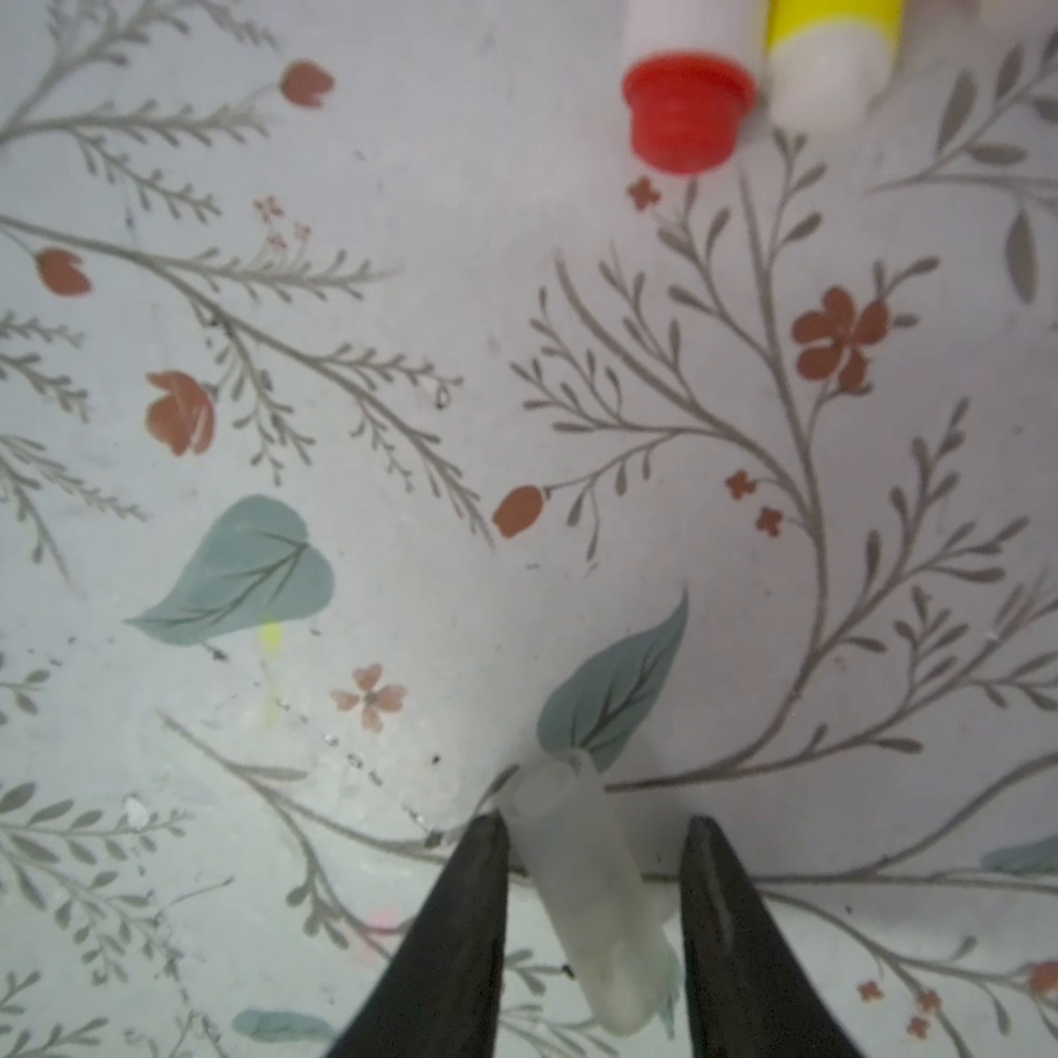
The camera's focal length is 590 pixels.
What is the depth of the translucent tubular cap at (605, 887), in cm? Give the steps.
Actual span ~ 1.6 cm
Opposite edges: (547, 912), (640, 873)
Span in pixels = sqrt((640 - 547)**2 + (912 - 873)**2) = 101 px
Distance = focal length * actual span / span in pixels = 590 * 1.6 / 101 = 9.3 cm
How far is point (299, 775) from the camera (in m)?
0.098
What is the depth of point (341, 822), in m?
0.099
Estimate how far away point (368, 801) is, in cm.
9.9
